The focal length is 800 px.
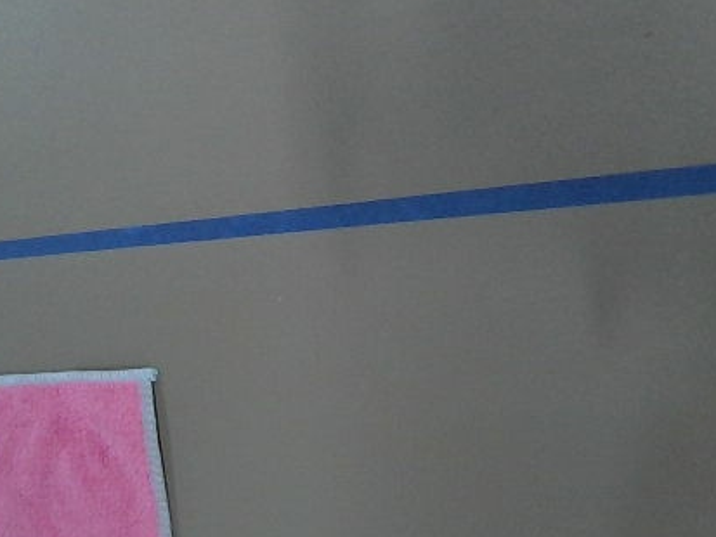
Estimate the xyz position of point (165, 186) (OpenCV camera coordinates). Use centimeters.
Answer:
(-8.6, -3.7, 35.7)

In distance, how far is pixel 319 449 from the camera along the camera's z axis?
333mm

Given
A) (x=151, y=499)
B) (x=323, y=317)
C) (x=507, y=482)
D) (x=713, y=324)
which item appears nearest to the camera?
(x=713, y=324)

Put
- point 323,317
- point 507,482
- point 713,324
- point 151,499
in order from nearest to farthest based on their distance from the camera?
point 713,324
point 507,482
point 323,317
point 151,499

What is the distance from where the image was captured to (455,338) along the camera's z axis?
11.96 inches

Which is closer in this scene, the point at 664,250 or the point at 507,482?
the point at 664,250

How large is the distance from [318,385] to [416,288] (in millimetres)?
61

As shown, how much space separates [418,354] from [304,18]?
14.1 cm

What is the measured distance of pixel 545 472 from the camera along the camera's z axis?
29.3 cm

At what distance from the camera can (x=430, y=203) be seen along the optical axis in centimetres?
30.4

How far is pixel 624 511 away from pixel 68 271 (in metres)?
0.271

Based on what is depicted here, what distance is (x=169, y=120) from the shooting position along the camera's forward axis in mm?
354

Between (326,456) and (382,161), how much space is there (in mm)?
124

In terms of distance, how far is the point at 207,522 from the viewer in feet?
1.187

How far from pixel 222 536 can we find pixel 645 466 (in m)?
0.188

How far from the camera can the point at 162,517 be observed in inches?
14.60

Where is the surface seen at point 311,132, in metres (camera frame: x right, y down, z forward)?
(-0.019, -0.055, 0.324)

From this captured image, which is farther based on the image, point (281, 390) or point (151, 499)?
point (151, 499)

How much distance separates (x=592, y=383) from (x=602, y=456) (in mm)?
26

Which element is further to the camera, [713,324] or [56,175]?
[56,175]

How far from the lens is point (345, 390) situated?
326mm

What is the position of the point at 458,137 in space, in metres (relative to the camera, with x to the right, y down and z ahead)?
(0.037, -0.048, 0.297)

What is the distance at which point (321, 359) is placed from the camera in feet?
1.080
